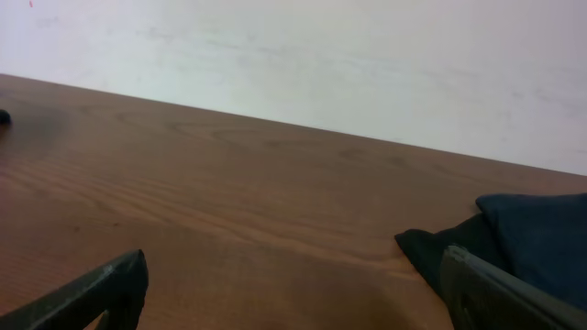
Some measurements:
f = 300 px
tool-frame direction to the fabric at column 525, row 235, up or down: down
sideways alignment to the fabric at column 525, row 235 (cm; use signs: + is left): -28
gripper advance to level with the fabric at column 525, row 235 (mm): 212
